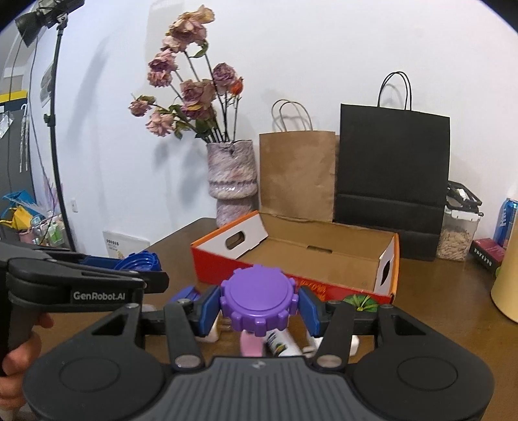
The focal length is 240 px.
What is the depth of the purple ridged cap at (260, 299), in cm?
13.3
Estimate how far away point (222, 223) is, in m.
0.639
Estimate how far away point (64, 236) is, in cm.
126.3
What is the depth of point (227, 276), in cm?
37.5
